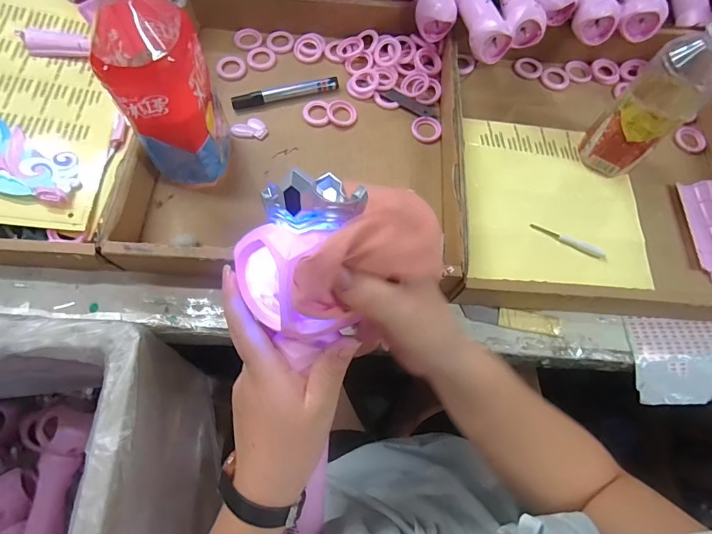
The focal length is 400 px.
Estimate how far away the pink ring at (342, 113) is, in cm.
50.5
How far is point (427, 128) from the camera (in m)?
0.504
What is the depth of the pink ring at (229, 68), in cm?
52.5
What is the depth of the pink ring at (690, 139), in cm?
52.0
